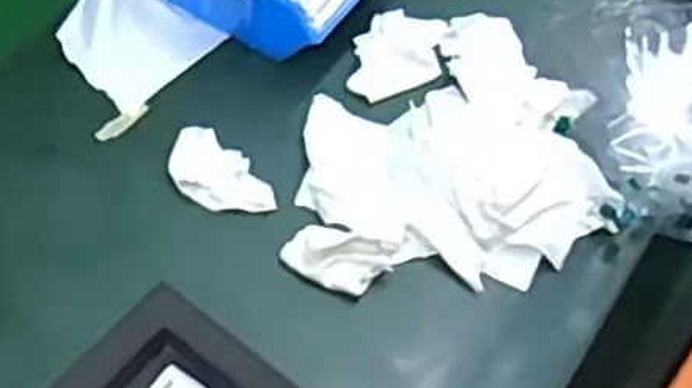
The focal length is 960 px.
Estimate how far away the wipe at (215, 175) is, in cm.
57.2
